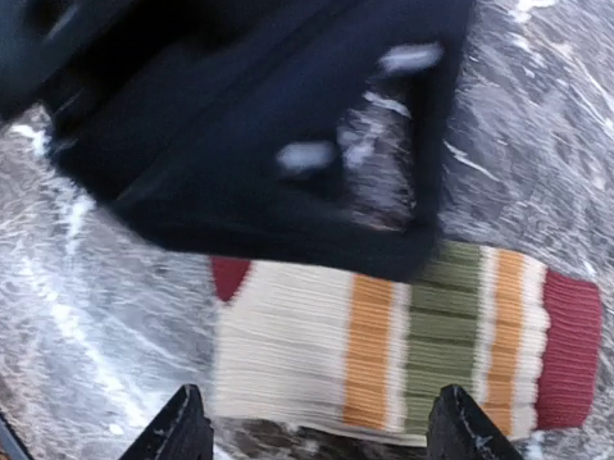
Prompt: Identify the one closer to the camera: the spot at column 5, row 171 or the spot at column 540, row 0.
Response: The spot at column 5, row 171

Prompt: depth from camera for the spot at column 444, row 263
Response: 175 mm

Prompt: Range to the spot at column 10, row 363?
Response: 151 mm

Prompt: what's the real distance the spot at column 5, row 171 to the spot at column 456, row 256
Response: 207 mm

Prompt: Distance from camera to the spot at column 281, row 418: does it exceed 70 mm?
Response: Yes

